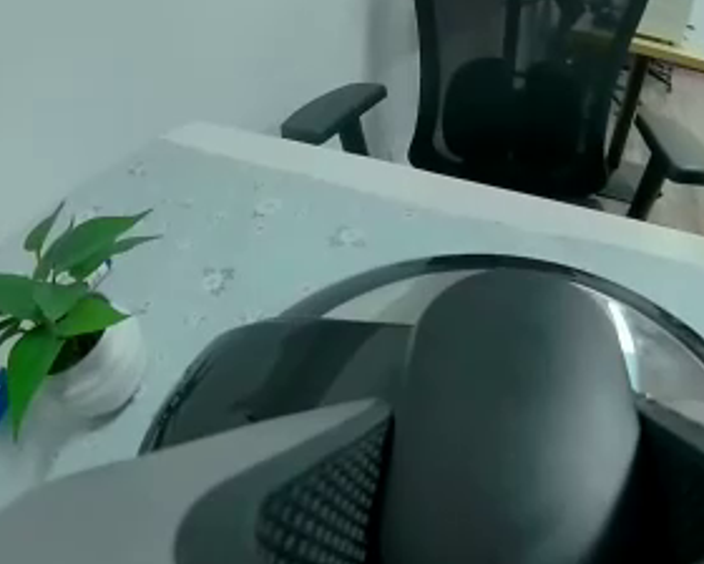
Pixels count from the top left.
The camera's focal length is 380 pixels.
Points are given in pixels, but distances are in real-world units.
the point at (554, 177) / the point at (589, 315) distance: 811 mm
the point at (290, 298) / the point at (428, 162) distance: 723 mm
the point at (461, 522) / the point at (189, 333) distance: 210 mm
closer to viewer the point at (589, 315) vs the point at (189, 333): The point at (589, 315)
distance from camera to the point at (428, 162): 876 mm
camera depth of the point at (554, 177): 757 mm
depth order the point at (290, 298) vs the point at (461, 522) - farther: The point at (290, 298)
